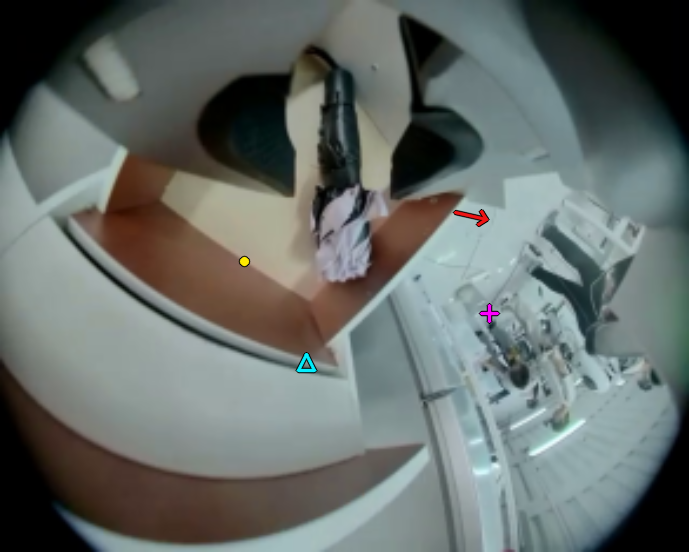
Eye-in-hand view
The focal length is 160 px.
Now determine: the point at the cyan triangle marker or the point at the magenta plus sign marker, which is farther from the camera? point at the magenta plus sign marker
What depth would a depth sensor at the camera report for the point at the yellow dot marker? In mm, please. 208
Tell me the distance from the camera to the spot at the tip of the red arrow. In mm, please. 799
